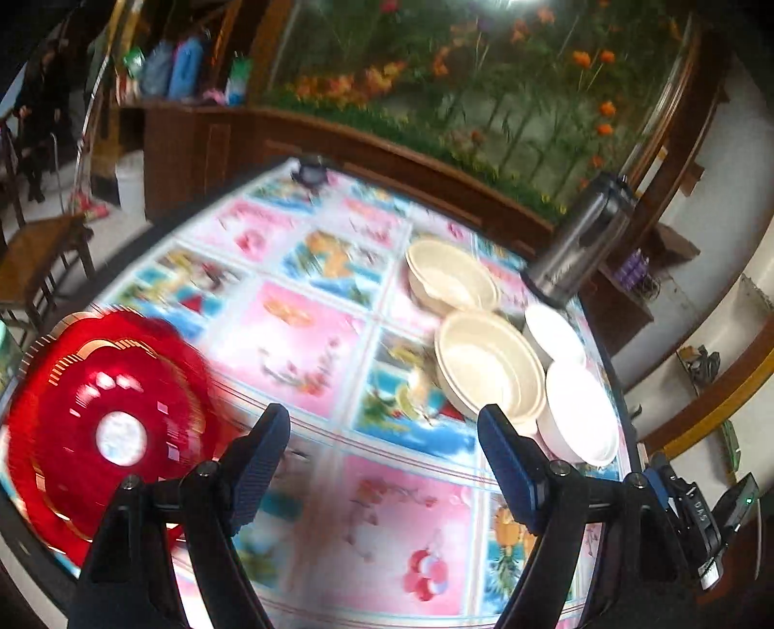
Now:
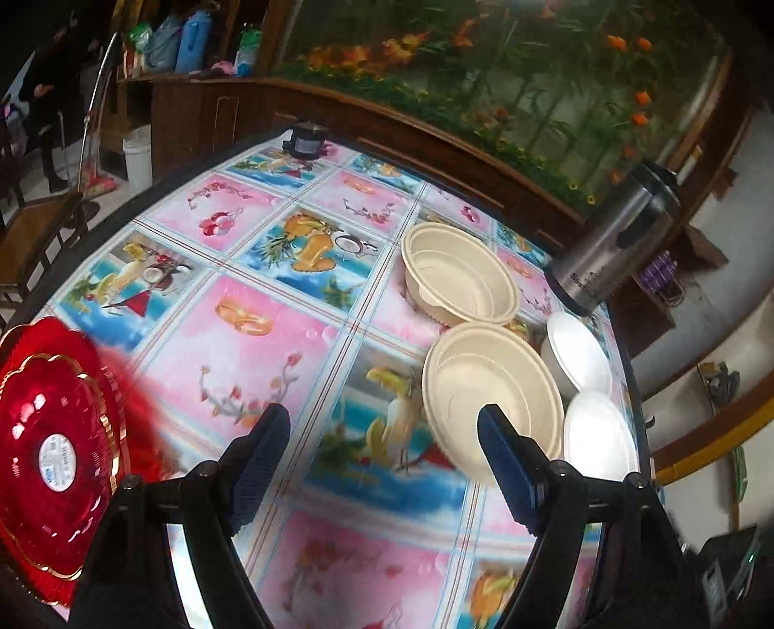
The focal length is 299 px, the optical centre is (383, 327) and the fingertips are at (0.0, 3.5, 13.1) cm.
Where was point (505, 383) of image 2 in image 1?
[496, 359]
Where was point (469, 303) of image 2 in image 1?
[462, 298]
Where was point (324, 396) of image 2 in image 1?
[360, 368]
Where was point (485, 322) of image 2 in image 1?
[476, 311]
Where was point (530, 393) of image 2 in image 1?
[517, 365]
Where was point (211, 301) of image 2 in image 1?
[259, 301]
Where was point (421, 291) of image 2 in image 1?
[425, 288]
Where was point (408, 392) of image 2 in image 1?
[422, 365]
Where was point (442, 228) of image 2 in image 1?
[433, 243]
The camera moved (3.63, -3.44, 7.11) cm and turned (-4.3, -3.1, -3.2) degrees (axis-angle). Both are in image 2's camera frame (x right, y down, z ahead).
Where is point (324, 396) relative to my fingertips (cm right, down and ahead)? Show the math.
In image 1: (360, 368)
Lens distortion: small
With the camera's turn undone = (360, 368) rotated by (4.3, 3.1, 3.2) degrees = (375, 344)
Disparity in y = 344 - 396 = -52 px
Pixels from centre = 344 - 327 = 17 px
Depth = (focal length * move down - pixels from centre * move ahead) / disparity = (299 * (-3.44) - 17 * 7.11) / (-52) = (-1028.56 - 120.87) / (-52) = -1149.43 / (-52) = 22.1 cm
Right of the camera: about -4.5 cm
Down from the camera: about 5.3 cm
From the fingertips = (right, down, depth) - fingertips = (-4.5, 5.3, 22.1) - (0.0, 3.5, 13.1) = (-4.5, 1.8, 9.0) cm
Between the fingers? no
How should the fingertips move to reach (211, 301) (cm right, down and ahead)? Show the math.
In image 1: (259, 301)
Lens distortion: too large to triangulate
Depth by eye: about 22.5 cm
Right of the camera: about -14.7 cm
Down from the camera: about -2.2 cm
From the fingertips = (right, down, depth) - fingertips = (-14.7, -2.2, 22.5) - (0.0, 3.5, 13.1) = (-14.7, -5.7, 9.4) cm
Between the fingers? no
